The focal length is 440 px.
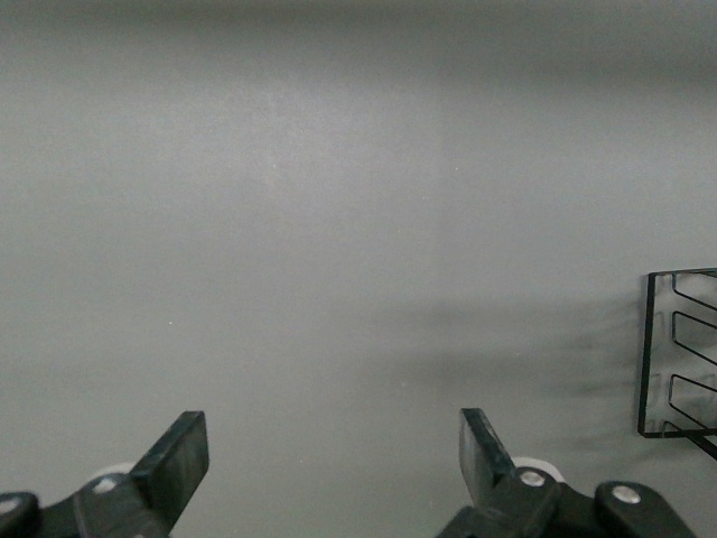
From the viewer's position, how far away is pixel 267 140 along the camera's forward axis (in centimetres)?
54.4

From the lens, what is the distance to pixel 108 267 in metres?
0.58

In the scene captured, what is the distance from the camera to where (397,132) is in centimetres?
53.9

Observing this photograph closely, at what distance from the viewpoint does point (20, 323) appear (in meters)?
0.59

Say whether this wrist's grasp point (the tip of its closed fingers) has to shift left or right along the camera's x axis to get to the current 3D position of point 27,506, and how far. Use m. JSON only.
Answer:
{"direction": "left", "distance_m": 0.065}

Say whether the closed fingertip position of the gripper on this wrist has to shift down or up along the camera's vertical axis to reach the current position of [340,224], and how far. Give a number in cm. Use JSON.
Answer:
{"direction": "up", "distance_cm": 12.5}

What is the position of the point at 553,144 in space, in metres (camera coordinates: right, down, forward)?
(0.239, -0.161, 0.536)

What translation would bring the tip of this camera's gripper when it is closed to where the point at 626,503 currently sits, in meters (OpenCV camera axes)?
(0.068, -0.013, -0.071)

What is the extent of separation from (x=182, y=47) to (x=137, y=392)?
1.511ft

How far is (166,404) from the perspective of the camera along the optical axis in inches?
23.84

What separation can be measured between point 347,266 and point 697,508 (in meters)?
0.60

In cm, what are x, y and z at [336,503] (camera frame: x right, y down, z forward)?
(-3.7, 33.2, 62.3)

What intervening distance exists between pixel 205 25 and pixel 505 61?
0.37 meters

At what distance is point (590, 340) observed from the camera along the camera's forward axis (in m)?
0.57

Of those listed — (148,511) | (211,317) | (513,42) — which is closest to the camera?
(148,511)

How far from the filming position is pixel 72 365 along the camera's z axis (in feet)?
1.97

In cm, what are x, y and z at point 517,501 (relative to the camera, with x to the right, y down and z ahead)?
(3.5, 5.1, 9.7)

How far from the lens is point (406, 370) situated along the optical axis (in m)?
0.59

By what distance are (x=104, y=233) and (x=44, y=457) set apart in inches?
13.62

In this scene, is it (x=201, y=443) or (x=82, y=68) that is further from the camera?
(x=82, y=68)

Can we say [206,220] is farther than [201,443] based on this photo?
Yes

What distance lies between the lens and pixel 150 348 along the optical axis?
59.3 cm

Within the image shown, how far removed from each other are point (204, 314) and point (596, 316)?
0.52 meters

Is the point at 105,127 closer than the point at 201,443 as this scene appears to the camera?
No

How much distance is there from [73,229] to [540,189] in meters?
0.61

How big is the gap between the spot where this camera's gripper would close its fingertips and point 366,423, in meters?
0.46

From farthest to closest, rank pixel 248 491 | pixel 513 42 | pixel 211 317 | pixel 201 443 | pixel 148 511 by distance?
1. pixel 248 491
2. pixel 211 317
3. pixel 513 42
4. pixel 201 443
5. pixel 148 511
